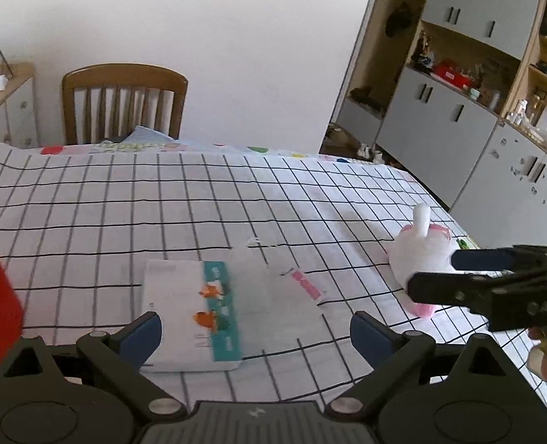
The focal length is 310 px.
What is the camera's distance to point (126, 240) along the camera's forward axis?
335mm

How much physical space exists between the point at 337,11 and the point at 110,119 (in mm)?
1022

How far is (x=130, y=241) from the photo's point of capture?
33.5cm

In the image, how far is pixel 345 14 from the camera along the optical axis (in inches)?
43.30

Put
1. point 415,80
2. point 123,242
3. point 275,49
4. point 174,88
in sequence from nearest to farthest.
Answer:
point 123,242 → point 174,88 → point 275,49 → point 415,80

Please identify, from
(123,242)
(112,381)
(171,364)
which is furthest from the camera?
(123,242)

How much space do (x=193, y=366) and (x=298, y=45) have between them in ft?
4.146

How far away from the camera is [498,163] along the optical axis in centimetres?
167.6

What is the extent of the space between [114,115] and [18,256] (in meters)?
0.878

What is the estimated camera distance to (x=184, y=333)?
24.1 centimetres

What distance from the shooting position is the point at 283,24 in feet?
3.464

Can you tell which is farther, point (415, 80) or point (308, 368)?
point (415, 80)

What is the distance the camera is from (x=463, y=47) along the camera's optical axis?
1972 millimetres

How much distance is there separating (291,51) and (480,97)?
1644 mm

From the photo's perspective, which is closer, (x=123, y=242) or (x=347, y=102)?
(x=123, y=242)

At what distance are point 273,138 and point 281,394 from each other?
4.201 ft

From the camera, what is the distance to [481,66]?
1.882 meters

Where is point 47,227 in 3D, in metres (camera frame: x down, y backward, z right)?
(0.003, -0.310, -0.279)

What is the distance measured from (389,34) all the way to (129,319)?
3.391 metres

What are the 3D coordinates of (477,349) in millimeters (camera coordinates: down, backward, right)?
(37, -73, 63)

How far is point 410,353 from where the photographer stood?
3.02 inches

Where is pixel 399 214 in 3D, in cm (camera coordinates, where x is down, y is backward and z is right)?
(-1.7, -55.2, 23.7)

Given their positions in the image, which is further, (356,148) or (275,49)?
(356,148)
